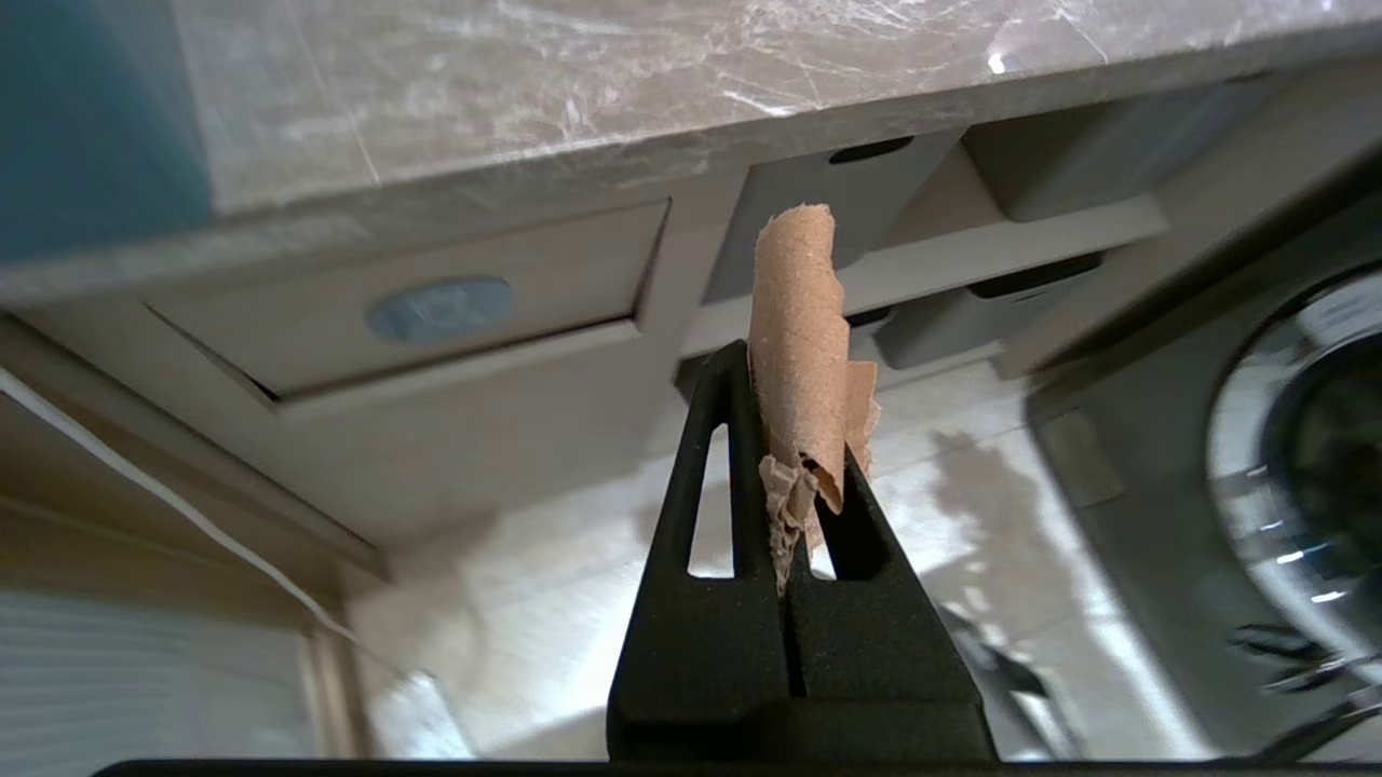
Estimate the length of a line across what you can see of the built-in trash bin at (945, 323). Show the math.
Actual size ~ 31.8 cm
Edges: (877, 343), (1072, 287)
Apparent size = sqrt((1072 - 877)**2 + (343 - 287)**2) = 203 px
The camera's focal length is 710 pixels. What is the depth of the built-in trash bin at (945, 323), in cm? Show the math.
Distance = focal length * actual size / apparent size = 710 * 31.8 / 203 = 111.2 cm
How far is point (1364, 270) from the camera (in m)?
0.77
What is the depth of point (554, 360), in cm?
63.8
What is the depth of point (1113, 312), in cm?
109.3
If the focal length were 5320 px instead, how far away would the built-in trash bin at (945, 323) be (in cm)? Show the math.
Distance = focal length * actual size / apparent size = 5320 * 31.8 / 203 = 833.4 cm
